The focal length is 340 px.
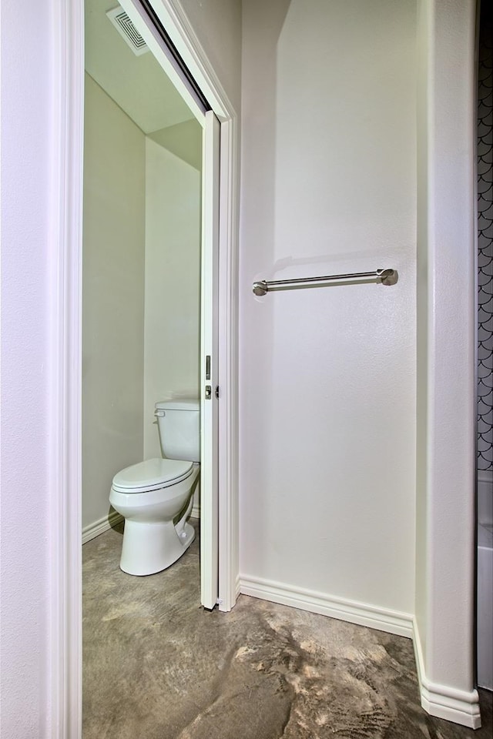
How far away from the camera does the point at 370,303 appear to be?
133 cm

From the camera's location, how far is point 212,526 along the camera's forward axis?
1377 millimetres

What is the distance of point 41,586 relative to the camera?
61 centimetres

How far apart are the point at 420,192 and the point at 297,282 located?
0.52m

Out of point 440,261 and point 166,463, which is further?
point 166,463

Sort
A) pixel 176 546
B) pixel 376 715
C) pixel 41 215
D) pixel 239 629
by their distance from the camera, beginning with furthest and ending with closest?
pixel 176 546 > pixel 239 629 > pixel 376 715 > pixel 41 215

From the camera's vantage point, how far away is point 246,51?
149 cm

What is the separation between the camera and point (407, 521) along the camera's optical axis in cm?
128

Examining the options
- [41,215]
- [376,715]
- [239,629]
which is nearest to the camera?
[41,215]

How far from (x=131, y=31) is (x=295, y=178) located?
0.75m

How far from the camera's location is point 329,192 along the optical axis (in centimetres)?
138

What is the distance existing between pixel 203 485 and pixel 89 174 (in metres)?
1.26

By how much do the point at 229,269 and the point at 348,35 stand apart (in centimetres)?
105

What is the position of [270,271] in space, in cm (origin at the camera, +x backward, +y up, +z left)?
(-148, 43, -11)

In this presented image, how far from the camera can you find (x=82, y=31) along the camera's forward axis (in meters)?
0.67

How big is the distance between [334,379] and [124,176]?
1.29 meters

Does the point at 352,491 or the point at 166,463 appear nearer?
the point at 352,491

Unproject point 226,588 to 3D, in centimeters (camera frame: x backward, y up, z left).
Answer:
(-138, -90, 8)

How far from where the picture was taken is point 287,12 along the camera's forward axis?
144cm

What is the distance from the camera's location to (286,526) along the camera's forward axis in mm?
1450

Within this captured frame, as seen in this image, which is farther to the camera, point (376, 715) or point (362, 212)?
point (362, 212)

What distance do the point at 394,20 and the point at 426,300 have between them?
114 cm

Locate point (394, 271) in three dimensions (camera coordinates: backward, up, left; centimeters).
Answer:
(-126, 37, -55)
